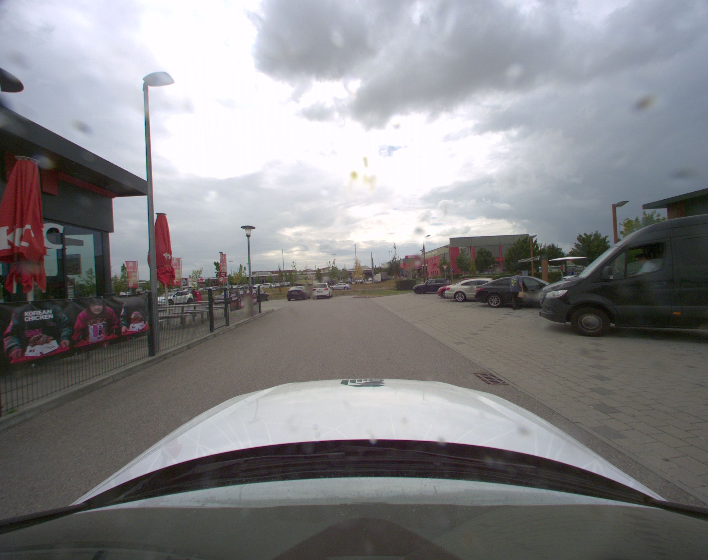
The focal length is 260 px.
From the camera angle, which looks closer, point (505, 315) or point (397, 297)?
point (505, 315)

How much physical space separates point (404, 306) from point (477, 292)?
3953mm

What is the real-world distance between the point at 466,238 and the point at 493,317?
2769 inches

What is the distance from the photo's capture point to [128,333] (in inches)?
184

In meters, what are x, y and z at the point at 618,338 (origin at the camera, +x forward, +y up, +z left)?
(5.91, -1.32, -5.78)

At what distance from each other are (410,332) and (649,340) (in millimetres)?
5144

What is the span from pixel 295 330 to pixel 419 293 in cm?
1949

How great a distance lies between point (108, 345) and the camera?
436 centimetres

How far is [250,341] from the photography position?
22.2 ft

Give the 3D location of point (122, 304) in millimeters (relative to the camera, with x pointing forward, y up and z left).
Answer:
(4681, -461, 4177)

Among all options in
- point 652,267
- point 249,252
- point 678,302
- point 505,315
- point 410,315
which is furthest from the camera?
point 249,252

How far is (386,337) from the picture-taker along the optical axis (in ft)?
23.2

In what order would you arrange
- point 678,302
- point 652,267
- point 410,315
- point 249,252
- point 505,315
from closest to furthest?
point 678,302, point 652,267, point 505,315, point 410,315, point 249,252

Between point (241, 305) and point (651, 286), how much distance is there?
11661mm

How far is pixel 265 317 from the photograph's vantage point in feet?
38.1

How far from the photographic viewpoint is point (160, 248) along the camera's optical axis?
32.3 feet

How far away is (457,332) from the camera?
7.36m

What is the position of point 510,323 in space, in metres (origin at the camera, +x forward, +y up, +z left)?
(8.41, -1.40, -4.80)

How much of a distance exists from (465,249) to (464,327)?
63.9 metres

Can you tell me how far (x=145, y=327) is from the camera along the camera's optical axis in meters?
5.09

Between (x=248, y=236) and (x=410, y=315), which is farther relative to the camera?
(x=248, y=236)

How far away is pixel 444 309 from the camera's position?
42.5 feet

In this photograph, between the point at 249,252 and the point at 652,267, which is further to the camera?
the point at 249,252
